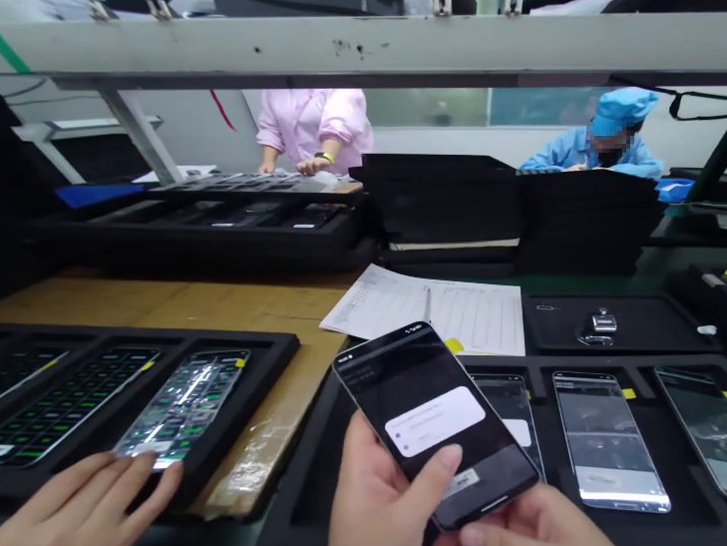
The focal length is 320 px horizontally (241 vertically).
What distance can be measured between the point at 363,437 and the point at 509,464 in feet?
0.33

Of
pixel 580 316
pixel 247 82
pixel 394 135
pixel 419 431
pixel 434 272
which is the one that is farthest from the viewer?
pixel 394 135

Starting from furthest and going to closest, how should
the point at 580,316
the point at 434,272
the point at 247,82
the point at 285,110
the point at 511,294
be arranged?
the point at 285,110 → the point at 247,82 → the point at 434,272 → the point at 511,294 → the point at 580,316

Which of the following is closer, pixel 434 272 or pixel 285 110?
pixel 434 272

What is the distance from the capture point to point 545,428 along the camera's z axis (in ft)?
0.95

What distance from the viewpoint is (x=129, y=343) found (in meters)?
0.52

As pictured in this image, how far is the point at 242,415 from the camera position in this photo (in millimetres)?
370

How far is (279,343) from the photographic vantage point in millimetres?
447

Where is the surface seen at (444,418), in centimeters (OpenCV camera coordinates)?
(5.3, 12.9, 20.4)

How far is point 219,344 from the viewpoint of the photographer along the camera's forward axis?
0.47 m

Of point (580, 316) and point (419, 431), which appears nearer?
point (419, 431)

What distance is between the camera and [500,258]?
583mm

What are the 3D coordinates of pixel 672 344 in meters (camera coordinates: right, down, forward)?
(0.418, 0.131, 0.341)

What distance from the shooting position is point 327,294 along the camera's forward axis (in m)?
0.59

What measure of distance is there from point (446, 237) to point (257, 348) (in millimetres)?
377

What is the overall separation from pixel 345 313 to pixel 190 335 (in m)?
0.20

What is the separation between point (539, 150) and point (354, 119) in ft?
2.64

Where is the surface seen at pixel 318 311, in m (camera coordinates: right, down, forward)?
(-0.065, 0.079, 0.533)

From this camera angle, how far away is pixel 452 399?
0.21m

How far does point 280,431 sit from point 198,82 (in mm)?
1129

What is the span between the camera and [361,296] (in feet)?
1.83

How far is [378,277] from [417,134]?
125.0 cm
